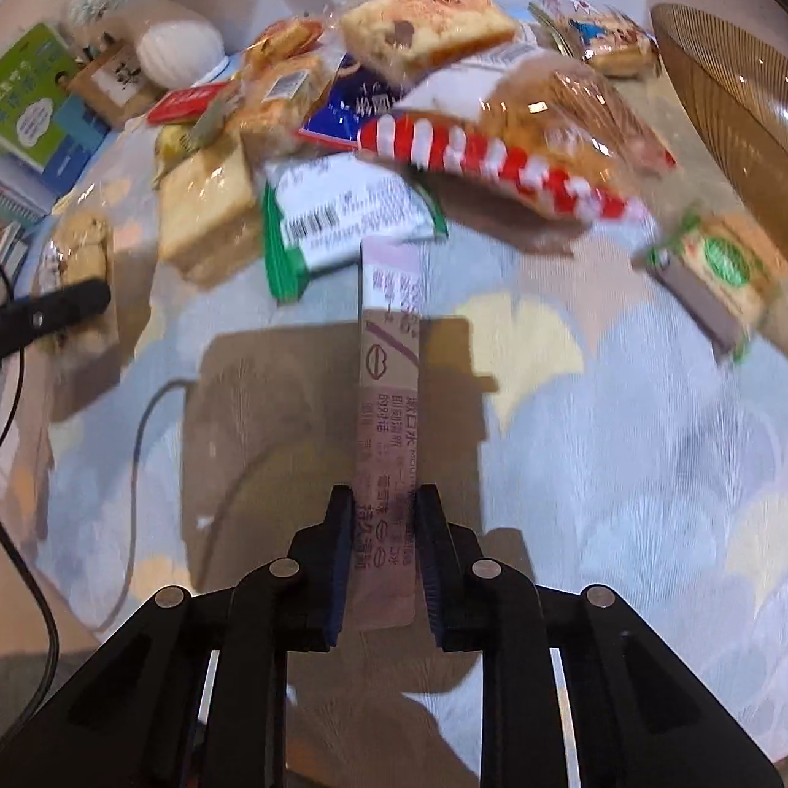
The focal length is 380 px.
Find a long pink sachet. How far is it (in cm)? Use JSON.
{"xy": [383, 575], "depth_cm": 11.6}
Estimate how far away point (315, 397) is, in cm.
14.4
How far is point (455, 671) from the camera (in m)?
0.108
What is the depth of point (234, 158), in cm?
14.3
